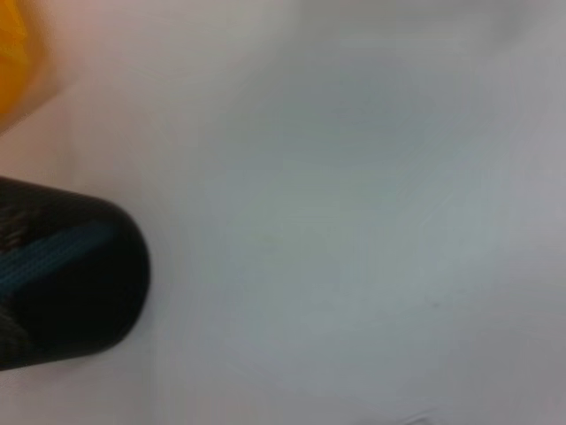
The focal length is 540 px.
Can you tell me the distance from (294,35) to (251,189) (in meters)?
0.07

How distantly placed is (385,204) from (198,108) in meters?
0.10

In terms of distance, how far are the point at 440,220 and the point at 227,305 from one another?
0.322 ft

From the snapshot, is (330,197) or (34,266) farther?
(330,197)

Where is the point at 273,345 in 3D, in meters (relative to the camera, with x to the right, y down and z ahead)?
(-0.001, 0.056, 0.230)

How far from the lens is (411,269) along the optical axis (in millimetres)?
213

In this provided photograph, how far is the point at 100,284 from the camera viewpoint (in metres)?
0.22

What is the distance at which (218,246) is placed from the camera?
0.24m

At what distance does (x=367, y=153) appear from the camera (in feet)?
0.74

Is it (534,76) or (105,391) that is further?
(105,391)

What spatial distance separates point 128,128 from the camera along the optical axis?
268 millimetres

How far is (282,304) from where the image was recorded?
0.23 meters

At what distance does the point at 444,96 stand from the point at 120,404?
0.20m

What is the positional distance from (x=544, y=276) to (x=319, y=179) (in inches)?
3.67

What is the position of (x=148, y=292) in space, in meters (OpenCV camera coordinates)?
(-0.061, 0.036, 0.254)

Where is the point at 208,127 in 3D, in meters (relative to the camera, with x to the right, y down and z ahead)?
(-0.032, -0.041, 0.252)

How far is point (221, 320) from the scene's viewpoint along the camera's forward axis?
23.9 centimetres

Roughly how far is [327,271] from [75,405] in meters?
0.14

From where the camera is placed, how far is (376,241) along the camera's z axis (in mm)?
219

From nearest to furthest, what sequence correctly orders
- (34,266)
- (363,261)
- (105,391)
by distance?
(34,266)
(363,261)
(105,391)

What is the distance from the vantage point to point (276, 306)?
0.758 ft

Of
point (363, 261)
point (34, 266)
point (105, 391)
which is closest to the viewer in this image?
point (34, 266)
